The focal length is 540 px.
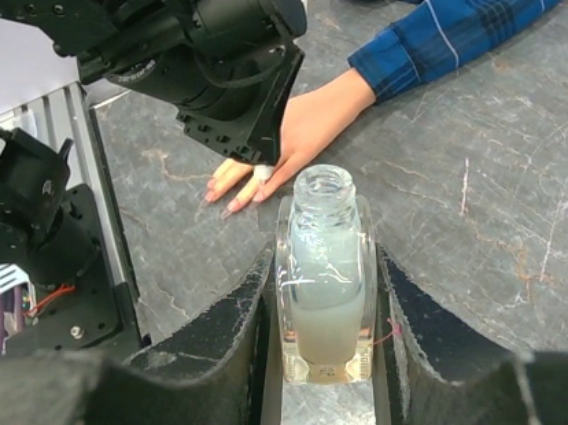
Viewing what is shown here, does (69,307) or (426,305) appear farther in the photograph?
(69,307)

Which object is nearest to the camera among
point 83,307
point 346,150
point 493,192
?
point 493,192

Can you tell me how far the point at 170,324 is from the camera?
1.589ft

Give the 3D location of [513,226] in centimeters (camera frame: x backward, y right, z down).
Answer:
(-44.6, 19.8, 1.3)

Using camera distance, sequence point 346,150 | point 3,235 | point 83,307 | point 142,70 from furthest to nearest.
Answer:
point 346,150
point 83,307
point 3,235
point 142,70

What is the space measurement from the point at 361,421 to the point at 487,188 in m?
0.232

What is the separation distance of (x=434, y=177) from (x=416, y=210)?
0.041 metres

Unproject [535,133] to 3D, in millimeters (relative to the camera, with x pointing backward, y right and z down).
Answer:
(-497, 245, -76)

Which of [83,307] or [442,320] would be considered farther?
[83,307]

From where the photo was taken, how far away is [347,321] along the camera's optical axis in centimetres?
11.2

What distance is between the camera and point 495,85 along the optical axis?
547 millimetres

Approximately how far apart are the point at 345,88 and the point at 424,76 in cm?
9.0

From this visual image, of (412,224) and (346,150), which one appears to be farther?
(346,150)

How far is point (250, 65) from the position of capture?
1.065 ft

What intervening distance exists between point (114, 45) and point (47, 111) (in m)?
0.470

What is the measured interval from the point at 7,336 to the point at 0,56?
371mm

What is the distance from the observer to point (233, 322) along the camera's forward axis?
0.331 ft

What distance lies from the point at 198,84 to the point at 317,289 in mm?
259

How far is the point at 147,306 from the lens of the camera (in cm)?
50.2

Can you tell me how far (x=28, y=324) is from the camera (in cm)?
52.6

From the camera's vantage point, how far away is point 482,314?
0.410m

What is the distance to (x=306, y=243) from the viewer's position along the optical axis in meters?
0.110

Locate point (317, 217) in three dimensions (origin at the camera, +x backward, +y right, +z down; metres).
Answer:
(-0.109, 0.007, 0.001)
